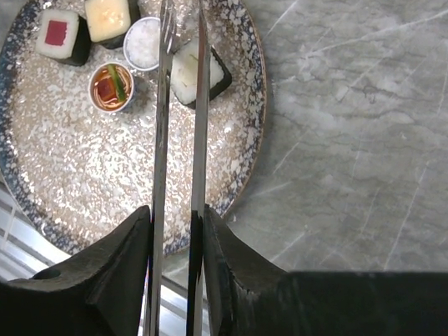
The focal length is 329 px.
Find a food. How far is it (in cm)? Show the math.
Location: (115, 13)
Edge pixels: (89, 32), (138, 1)
Apparent size = √((138 − 89)² + (32 − 1)²) = 58 px
Actual size ≈ 4.8 cm
Depth = focal length × actual size / apparent size = 329 × 4.8 / 58 = 27.2 cm
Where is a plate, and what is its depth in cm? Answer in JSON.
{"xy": [82, 192], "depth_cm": 30.9}
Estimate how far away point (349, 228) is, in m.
0.240
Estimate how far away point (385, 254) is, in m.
0.233
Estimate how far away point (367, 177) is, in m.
0.235
